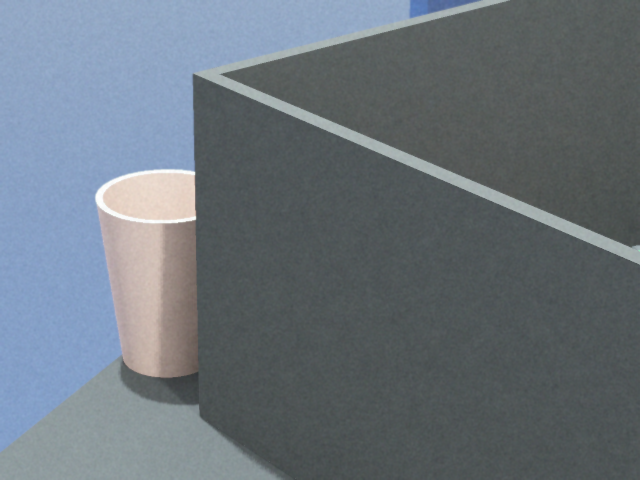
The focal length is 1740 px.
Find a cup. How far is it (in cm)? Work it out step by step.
Pixel: (153, 269)
Edges: (145, 172), (149, 375)
Apparent size = sqrt((149 - 145)**2 + (375 - 172)**2) = 203 px
True size ~ 10.1 cm
Depth = focal length * true size / apparent size = 1740 * 10.1 / 203 = 86.6 cm
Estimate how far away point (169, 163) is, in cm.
348.3
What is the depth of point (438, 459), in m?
0.688
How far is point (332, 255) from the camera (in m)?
0.706
